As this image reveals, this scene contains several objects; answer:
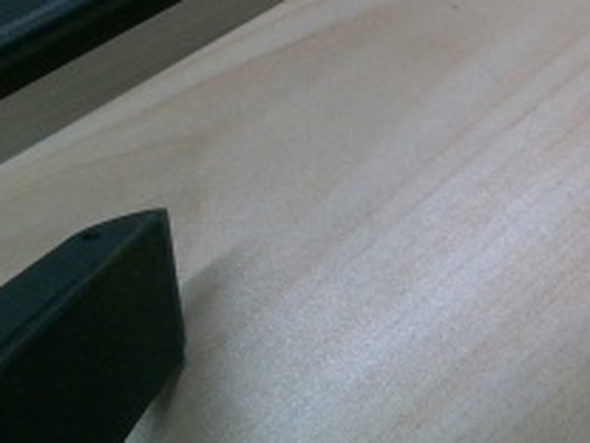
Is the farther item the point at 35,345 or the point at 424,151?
the point at 424,151

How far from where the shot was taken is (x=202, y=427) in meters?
0.11

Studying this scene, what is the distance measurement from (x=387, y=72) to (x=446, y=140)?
21mm

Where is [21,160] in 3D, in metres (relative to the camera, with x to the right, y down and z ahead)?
(-0.053, -0.012, 0.134)

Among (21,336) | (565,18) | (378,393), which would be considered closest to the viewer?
(21,336)

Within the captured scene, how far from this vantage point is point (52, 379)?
7.1cm

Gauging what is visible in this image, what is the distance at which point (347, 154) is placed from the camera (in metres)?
0.13

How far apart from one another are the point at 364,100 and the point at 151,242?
0.209 feet

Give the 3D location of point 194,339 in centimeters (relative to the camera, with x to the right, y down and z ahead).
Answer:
(-1.6, 1.9, 10.6)

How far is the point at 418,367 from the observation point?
0.360 feet

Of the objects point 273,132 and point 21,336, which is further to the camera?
point 273,132

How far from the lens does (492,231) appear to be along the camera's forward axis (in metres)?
0.12

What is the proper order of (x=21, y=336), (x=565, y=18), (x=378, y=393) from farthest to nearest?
(x=565, y=18) → (x=378, y=393) → (x=21, y=336)

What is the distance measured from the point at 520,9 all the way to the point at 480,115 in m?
0.03

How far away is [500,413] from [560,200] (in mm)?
43

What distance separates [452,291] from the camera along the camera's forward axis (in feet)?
0.37

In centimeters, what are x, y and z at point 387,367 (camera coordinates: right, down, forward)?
(1.7, 2.6, 11.1)

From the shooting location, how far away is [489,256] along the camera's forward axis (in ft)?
0.38

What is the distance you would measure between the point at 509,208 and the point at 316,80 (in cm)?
5.1

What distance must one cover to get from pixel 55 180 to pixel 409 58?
0.08 meters

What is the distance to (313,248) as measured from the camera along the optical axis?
12.4 cm

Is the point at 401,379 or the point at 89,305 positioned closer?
the point at 89,305

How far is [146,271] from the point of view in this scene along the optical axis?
0.287 ft
